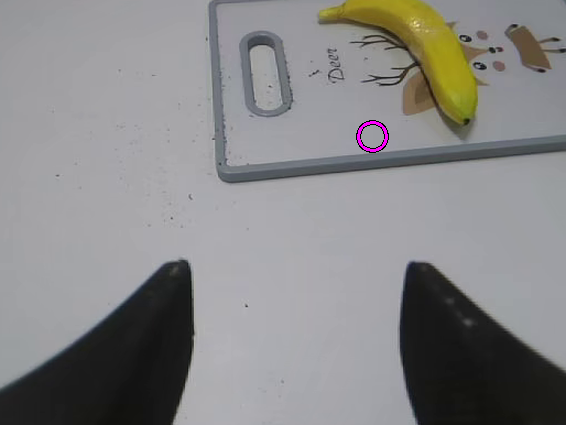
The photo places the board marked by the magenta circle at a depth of 43.2 cm.
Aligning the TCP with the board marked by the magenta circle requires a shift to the right.
